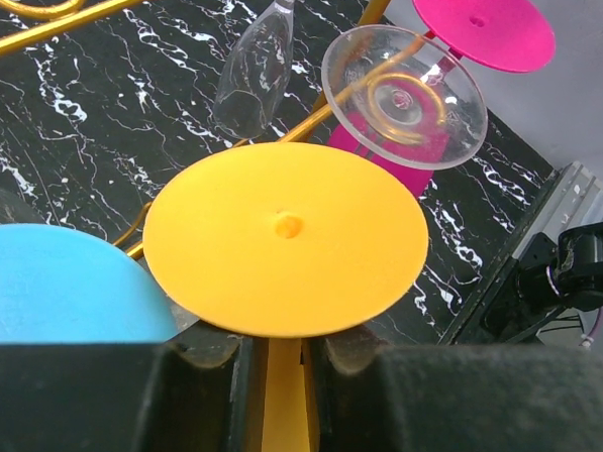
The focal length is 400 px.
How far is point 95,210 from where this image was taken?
17.02 inches

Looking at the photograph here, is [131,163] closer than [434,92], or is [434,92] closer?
[434,92]

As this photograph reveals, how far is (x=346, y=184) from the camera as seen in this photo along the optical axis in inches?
4.65

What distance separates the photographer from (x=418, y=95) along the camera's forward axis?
0.520 feet

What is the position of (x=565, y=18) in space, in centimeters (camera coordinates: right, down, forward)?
(38.0, -29.9, 57.8)

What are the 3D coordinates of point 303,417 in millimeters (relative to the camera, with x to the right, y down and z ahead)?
(1, 53, 110)

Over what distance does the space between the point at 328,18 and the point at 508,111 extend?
1.146 feet

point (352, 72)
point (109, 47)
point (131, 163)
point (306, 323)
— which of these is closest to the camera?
point (306, 323)

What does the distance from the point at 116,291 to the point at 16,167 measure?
43.0cm

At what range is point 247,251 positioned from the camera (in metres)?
0.10

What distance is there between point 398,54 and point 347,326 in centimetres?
12.3

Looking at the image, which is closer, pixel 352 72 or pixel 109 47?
pixel 352 72

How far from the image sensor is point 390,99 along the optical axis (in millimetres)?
154

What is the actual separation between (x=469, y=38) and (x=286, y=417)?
175 mm

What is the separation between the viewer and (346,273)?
0.09 m

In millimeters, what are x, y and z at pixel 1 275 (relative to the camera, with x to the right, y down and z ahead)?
(-73, 12, 93)

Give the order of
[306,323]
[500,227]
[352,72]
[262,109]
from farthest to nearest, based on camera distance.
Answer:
[500,227] > [262,109] > [352,72] > [306,323]

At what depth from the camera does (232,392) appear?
0.07 m

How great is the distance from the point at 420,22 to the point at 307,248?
762mm

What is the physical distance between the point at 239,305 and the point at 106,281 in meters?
0.04

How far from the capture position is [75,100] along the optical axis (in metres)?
0.48

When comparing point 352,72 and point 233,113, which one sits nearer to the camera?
point 352,72

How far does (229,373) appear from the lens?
2.49 inches
